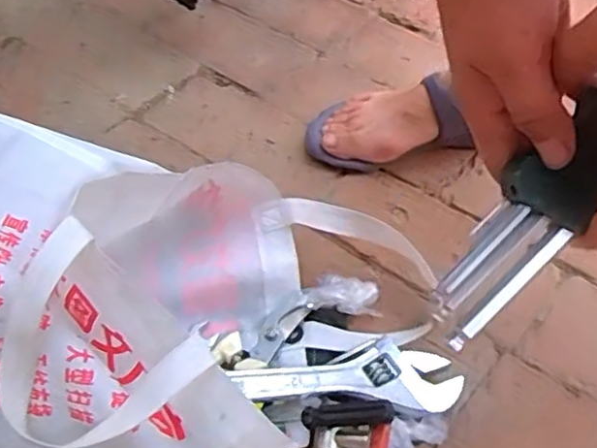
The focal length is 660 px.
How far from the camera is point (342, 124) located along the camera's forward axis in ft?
2.376

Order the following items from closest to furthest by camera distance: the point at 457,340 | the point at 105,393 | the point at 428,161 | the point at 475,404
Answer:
the point at 457,340, the point at 105,393, the point at 475,404, the point at 428,161

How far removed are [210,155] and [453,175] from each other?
266 millimetres

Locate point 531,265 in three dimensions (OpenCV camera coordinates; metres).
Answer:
(0.109, 0.020, 0.319)

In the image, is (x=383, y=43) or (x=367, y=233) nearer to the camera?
(x=367, y=233)

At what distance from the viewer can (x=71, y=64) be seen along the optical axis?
85.6 cm

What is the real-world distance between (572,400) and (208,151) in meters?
0.440

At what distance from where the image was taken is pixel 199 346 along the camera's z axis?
439 millimetres

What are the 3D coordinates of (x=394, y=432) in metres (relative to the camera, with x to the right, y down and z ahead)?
(0.071, 0.156, 0.492)

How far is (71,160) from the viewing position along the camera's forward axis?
550 mm

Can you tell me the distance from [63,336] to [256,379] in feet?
0.494

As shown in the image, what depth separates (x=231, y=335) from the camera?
1.802ft

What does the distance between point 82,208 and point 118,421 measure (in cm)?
15.3

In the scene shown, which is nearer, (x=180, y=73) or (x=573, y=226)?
(x=573, y=226)

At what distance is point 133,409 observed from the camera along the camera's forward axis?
0.424 m

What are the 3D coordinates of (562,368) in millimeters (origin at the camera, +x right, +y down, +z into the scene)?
(227, 124, 580)

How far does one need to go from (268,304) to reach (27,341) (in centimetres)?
20.7

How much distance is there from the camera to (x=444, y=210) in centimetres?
70.1

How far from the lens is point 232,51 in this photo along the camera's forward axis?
0.871 meters

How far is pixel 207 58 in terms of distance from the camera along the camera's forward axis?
85.6cm

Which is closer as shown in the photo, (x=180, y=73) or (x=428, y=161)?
(x=428, y=161)

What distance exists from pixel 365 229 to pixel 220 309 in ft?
0.496

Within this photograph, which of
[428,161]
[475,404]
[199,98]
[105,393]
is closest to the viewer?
[105,393]
